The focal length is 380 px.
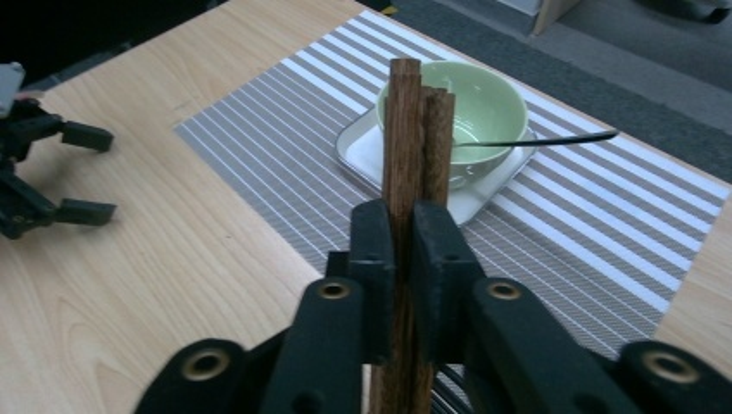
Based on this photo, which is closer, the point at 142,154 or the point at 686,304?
the point at 686,304

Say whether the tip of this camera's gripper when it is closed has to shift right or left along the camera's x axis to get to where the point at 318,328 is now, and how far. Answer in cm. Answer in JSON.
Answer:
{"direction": "left", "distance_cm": 1.6}

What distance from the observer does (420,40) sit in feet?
1.53

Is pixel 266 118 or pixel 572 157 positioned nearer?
pixel 572 157

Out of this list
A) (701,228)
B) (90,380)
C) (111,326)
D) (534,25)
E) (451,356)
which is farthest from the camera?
(534,25)

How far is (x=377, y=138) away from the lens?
375 mm

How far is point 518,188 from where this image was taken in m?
0.34

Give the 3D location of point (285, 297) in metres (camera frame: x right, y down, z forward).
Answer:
(-0.062, 0.071, 0.293)

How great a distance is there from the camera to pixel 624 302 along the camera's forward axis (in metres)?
0.28

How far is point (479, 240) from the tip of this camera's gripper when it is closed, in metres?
0.22

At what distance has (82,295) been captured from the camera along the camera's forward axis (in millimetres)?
301

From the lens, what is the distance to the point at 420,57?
1.467ft

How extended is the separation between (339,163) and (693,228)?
30.9 centimetres

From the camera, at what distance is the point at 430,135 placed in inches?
3.79

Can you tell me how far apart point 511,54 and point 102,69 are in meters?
1.31

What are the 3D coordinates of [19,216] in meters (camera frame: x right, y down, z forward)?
(-0.267, 0.008, 0.288)

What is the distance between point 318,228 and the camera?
12.81 inches

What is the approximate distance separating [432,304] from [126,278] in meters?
0.32

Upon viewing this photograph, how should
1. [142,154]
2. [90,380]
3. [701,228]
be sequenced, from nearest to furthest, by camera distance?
[90,380], [701,228], [142,154]

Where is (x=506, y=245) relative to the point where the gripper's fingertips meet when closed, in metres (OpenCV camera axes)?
(0.108, 0.026, 0.196)

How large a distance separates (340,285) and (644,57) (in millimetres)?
1691

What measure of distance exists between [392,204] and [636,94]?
1.48 m

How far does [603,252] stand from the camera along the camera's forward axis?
0.987 ft

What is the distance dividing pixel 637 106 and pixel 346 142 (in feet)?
4.10

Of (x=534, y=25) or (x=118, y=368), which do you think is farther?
(x=534, y=25)

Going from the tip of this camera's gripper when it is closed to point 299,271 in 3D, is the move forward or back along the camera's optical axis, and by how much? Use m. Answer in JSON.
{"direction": "forward", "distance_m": 0.192}

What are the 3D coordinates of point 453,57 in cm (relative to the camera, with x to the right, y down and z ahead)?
(10.5, -17.7, 44.5)
